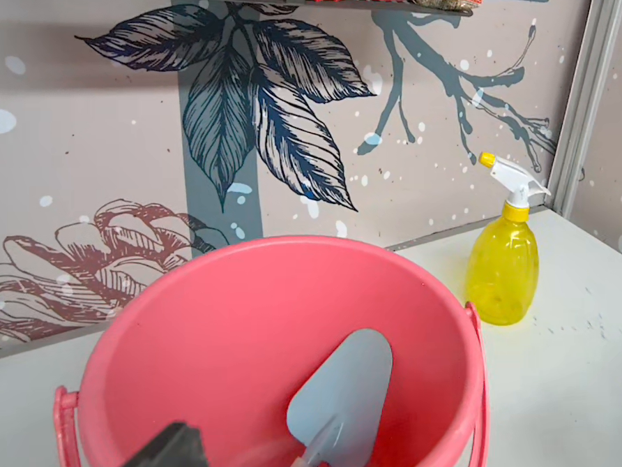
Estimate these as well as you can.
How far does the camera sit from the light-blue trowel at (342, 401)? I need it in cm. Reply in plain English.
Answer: It's 37.5 cm away.
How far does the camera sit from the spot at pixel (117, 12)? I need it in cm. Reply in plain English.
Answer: The spot at pixel (117, 12) sits about 49.3 cm away.
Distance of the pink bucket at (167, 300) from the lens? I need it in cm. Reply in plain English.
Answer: Estimated at 32.8 cm.
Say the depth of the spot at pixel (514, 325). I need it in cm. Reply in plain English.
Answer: About 55.8 cm.
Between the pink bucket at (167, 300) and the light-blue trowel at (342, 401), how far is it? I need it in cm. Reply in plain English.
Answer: Straight line: 14.4 cm.
